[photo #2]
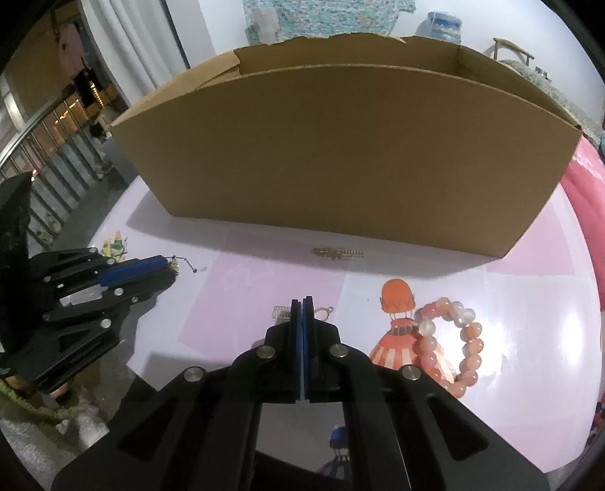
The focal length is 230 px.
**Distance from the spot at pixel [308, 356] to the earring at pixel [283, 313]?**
approximately 0.061 metres

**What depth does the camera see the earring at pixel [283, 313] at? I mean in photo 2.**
approximately 0.136 metres

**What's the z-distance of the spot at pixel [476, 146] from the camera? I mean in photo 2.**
approximately 0.069 metres

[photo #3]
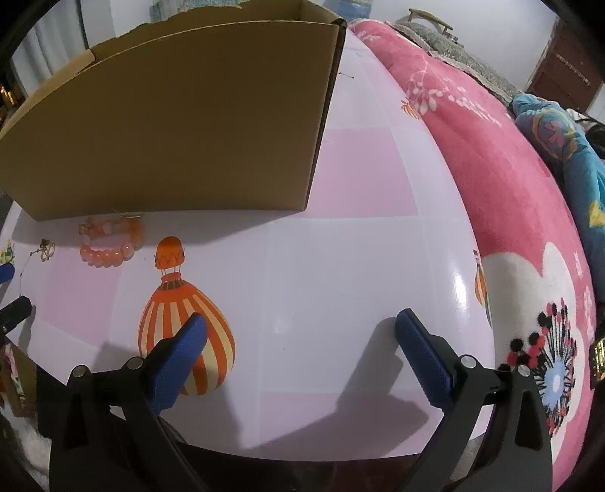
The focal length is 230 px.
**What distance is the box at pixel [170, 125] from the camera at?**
approximately 0.083 metres

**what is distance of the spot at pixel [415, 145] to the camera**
approximately 0.168 metres

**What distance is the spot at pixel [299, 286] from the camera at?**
approximately 0.127 metres

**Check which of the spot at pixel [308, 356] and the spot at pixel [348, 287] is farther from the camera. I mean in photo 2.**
the spot at pixel [348, 287]

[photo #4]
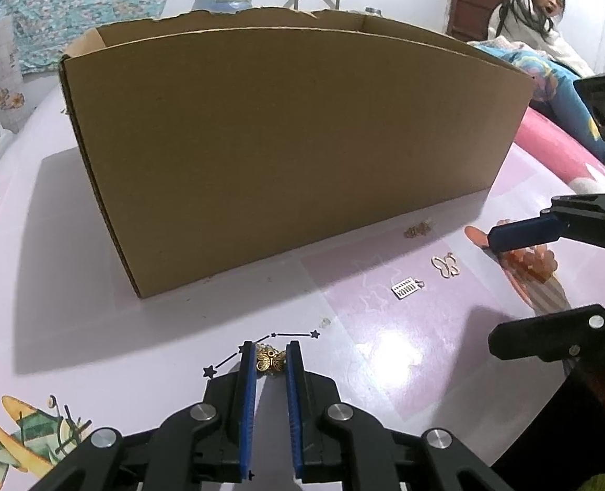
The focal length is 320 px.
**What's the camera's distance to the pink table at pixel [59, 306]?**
approximately 0.124 metres

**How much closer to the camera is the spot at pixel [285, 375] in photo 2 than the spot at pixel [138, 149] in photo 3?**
0.024 metres

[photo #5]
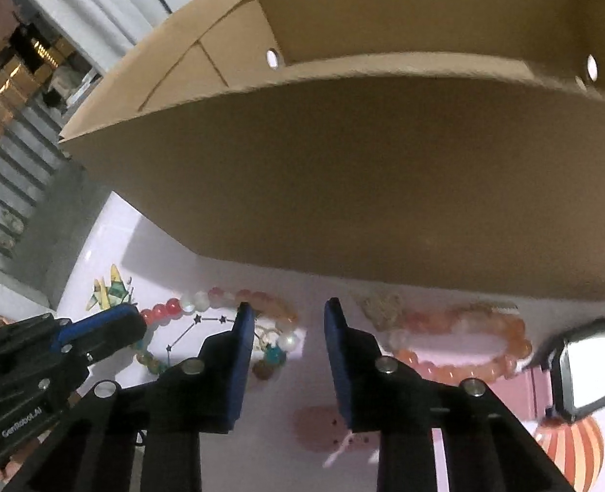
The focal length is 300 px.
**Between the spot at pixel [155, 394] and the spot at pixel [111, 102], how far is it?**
approximately 0.126 metres

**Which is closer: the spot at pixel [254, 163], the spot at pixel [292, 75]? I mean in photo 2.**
the spot at pixel [292, 75]

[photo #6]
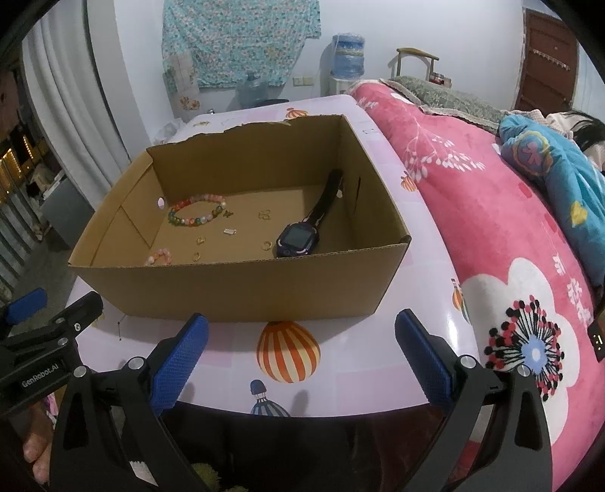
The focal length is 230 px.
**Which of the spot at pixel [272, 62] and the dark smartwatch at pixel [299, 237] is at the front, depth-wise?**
the dark smartwatch at pixel [299, 237]

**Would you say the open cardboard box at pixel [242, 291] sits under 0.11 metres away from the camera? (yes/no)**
no

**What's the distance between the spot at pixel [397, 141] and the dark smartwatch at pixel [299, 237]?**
approximately 0.321 metres

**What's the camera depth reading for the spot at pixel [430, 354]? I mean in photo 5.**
approximately 0.118 metres

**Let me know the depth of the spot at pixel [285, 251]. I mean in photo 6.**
approximately 0.258 metres

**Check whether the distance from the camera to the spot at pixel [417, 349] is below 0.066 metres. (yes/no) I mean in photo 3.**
no

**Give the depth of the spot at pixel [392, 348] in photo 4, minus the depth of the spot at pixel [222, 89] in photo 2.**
0.056 metres

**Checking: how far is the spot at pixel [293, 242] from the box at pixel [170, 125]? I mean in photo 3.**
approximately 0.094 metres

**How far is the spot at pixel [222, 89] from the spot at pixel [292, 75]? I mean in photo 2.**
approximately 0.033 metres

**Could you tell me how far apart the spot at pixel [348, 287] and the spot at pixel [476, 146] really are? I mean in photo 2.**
approximately 0.105 metres

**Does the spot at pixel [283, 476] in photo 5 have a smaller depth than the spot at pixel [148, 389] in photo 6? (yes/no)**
no

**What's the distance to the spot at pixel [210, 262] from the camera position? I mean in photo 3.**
approximately 0.130 metres

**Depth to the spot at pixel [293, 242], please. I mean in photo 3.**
approximately 0.139 metres

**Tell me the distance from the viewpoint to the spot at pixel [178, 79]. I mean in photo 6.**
approximately 1.312 metres

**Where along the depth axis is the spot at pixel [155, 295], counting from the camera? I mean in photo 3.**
approximately 0.117 metres

